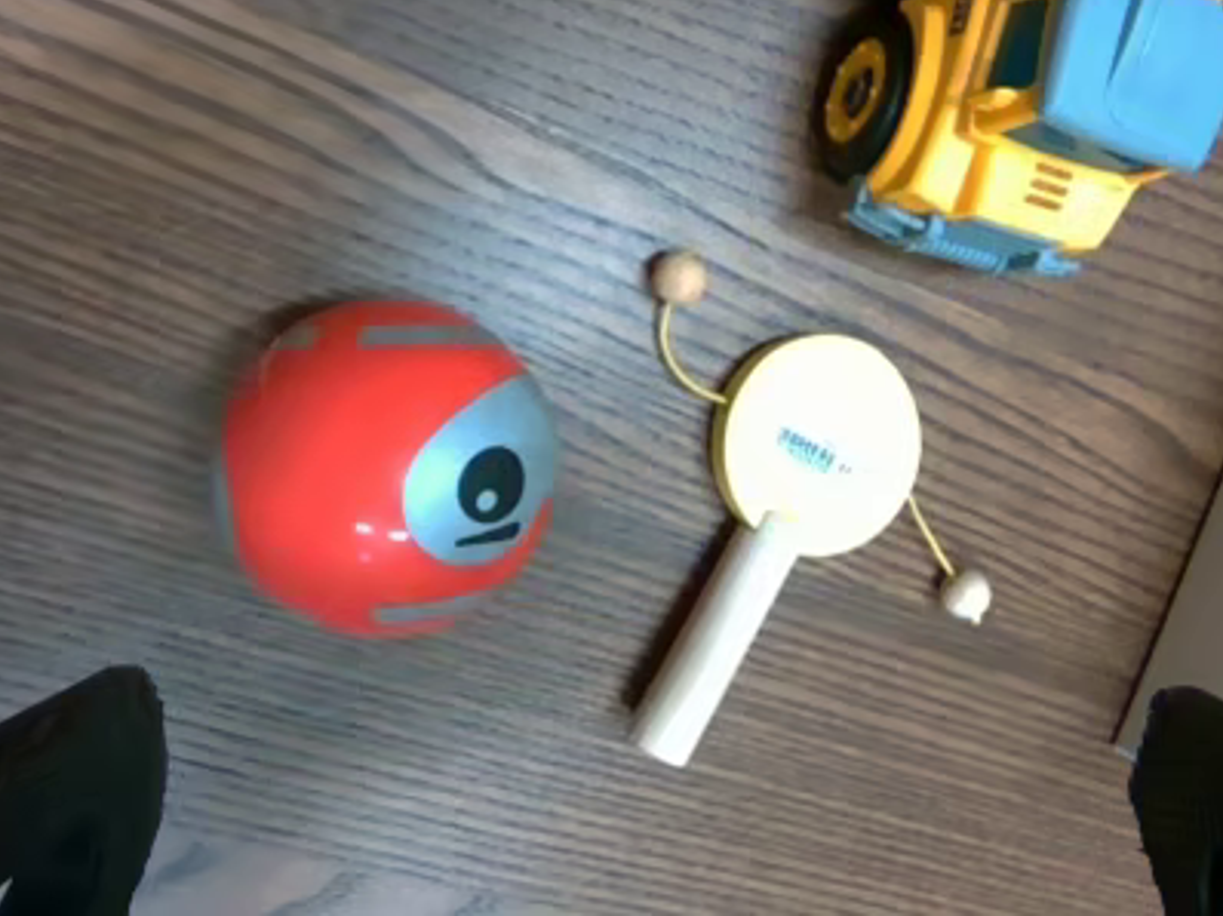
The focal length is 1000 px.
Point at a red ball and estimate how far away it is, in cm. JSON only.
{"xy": [388, 441], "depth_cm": 15.3}
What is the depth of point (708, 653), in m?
0.221
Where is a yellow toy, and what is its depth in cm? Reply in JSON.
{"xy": [1030, 87], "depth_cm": 17.6}
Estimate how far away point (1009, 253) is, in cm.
21.9
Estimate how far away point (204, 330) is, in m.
0.197
